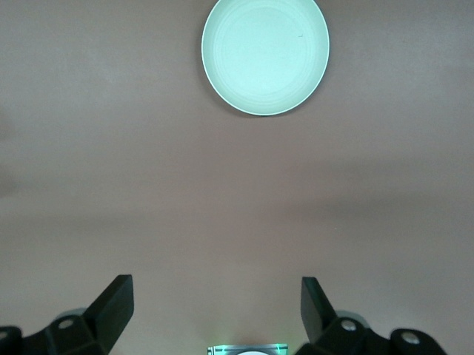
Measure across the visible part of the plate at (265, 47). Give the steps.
Physical span ≈ 22.7 cm
Edges: (202, 57), (327, 57)
Apparent span = 327 − 202 = 125 px
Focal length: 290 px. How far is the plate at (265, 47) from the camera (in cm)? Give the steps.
Distance = focal length × physical span ÷ apparent span = 290 × 22.7 ÷ 125 = 52.7 cm
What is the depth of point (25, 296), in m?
0.655
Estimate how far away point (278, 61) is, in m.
0.528
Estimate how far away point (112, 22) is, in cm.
51.3
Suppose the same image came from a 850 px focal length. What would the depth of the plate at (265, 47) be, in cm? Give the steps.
Distance = focal length × physical span ÷ apparent span = 850 × 22.7 ÷ 125 = 154.4 cm
